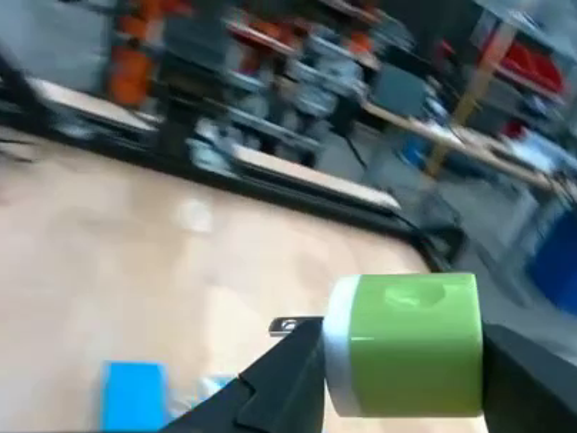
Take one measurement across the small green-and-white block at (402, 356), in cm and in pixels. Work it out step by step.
True span ≈ 3.0 cm
Endpoints: (402, 275), (402, 416)
Span in pixels = 416 − 275 = 141 px
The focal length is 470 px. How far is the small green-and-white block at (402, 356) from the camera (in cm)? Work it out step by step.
Depth = focal length × true span / span in pixels = 470 × 3.0 / 141 = 10.0 cm
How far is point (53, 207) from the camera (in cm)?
41.7
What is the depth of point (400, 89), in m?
2.193
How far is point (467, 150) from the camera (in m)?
2.366
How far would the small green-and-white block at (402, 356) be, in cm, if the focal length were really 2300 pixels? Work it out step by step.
Depth = focal length × true span / span in pixels = 2300 × 3.0 / 141 = 48.9 cm
